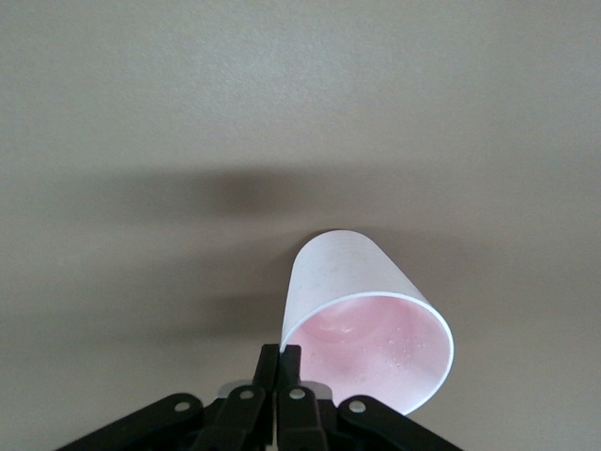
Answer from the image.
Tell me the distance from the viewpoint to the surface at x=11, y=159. about 19.6 cm
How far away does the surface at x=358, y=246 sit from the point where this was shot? about 19.7 cm
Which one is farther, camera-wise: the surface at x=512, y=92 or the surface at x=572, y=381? the surface at x=572, y=381
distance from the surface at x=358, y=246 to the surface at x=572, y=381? about 22.6 cm
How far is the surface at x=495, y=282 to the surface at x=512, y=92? about 12.3 cm
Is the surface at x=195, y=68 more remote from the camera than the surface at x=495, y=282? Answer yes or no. no
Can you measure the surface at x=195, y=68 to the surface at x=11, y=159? about 11.2 cm
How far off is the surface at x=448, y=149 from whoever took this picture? about 22.1 cm
